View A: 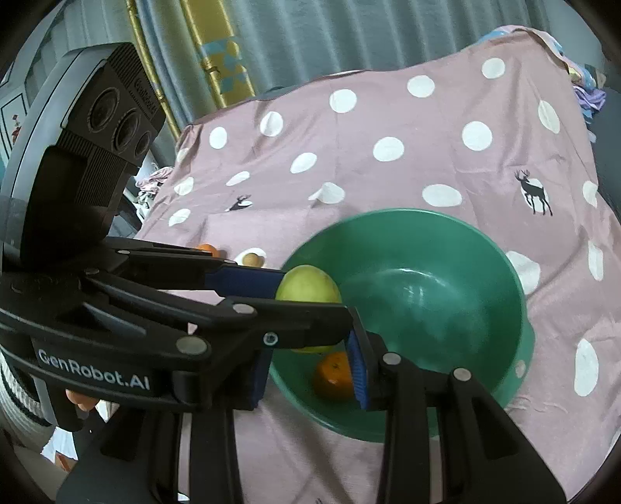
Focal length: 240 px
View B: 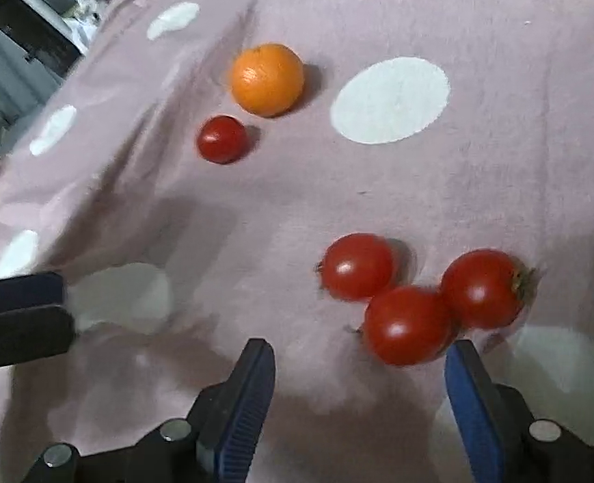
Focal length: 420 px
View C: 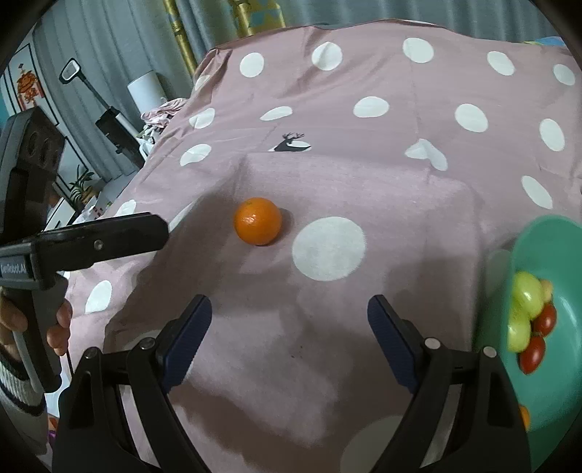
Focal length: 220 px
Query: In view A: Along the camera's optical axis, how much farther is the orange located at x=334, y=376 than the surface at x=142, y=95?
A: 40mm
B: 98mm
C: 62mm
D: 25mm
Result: B
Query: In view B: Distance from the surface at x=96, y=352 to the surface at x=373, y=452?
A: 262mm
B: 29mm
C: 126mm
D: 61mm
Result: C
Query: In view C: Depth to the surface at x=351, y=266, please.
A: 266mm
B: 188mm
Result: B
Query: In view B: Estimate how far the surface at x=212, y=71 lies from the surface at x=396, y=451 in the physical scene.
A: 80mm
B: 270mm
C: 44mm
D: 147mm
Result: B
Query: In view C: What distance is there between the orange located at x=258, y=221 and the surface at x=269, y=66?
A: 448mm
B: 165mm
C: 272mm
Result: A
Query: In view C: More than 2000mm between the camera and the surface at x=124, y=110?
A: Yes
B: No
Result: B
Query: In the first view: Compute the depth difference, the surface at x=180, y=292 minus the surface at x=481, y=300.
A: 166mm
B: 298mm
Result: A
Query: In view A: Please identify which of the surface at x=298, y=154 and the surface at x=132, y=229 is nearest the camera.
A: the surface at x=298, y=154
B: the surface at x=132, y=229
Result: A
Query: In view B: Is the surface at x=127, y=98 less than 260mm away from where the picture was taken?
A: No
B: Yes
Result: A
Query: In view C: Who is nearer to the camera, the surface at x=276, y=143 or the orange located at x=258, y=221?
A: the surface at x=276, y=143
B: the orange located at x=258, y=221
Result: B
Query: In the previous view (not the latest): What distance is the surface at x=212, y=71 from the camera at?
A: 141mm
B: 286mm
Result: B
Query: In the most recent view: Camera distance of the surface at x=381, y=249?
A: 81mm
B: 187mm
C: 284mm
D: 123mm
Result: B
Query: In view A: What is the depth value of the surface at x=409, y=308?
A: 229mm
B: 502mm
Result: A
